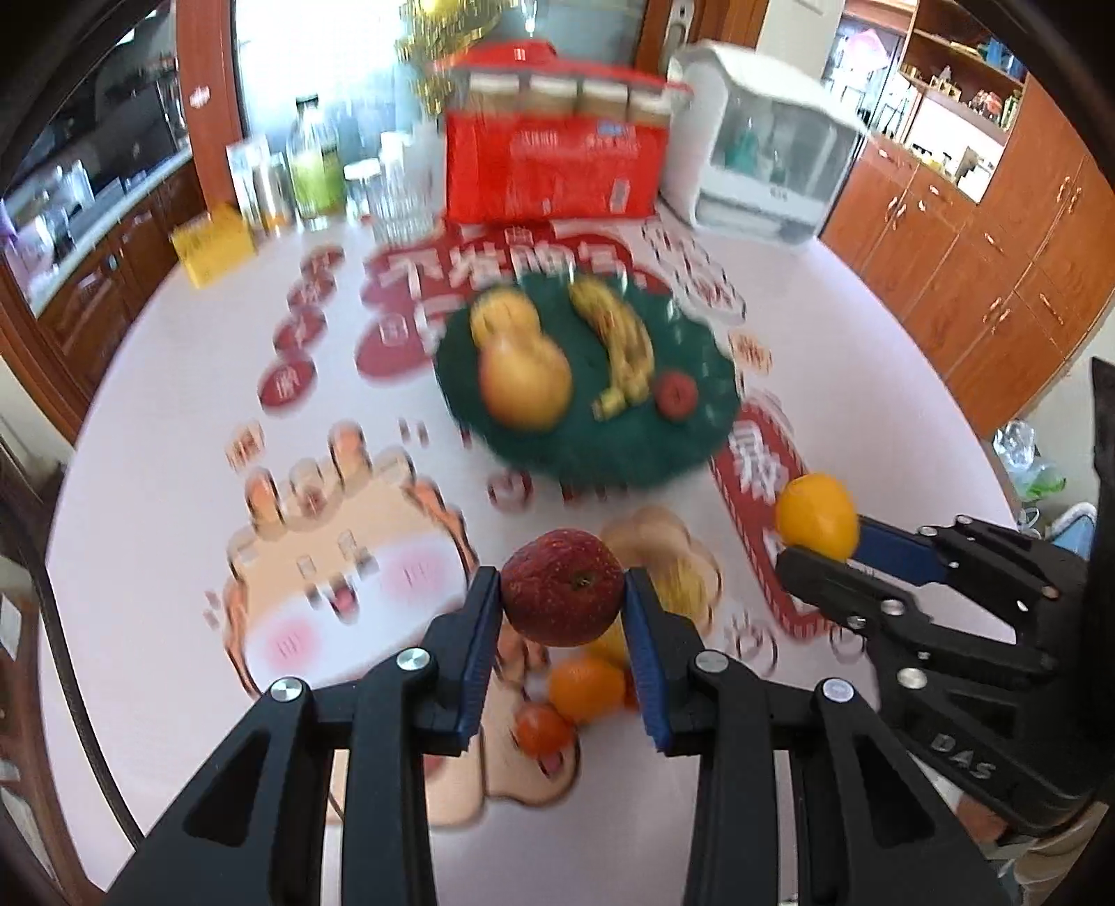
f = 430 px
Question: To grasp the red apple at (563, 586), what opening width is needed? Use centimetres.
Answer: 3.2 centimetres

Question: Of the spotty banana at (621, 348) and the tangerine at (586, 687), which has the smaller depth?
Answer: The tangerine

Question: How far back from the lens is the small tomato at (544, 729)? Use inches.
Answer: 7.3 inches

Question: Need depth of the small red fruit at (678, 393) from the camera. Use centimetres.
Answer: 30.3 centimetres

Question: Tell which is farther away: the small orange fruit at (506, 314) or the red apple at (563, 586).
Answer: The small orange fruit

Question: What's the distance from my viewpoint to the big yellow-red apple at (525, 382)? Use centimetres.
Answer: 25.7 centimetres

